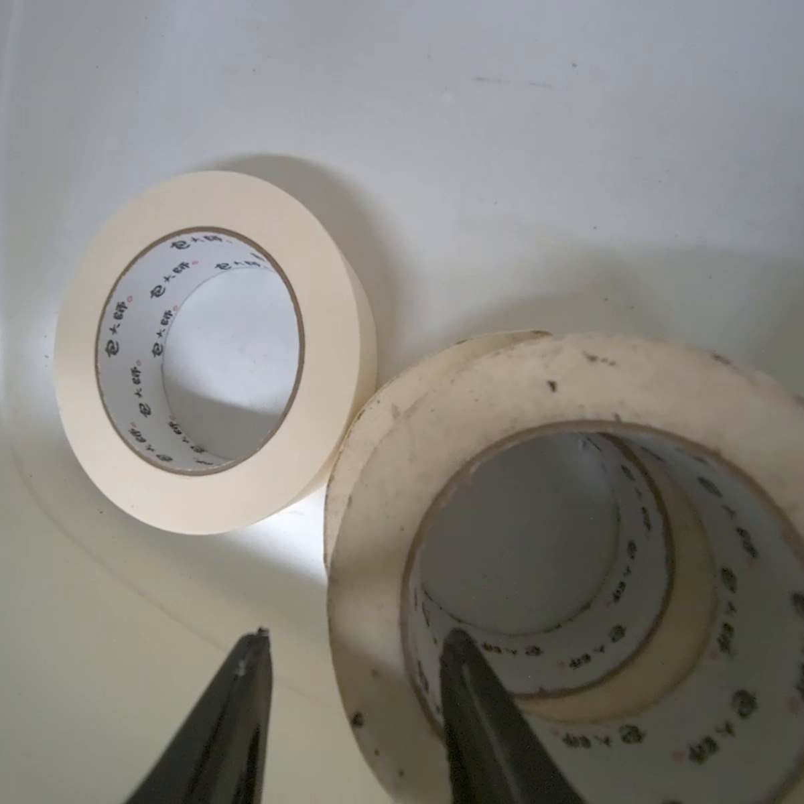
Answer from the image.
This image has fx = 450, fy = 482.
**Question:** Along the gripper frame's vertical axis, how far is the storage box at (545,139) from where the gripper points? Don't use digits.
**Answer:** Nine centimetres up.

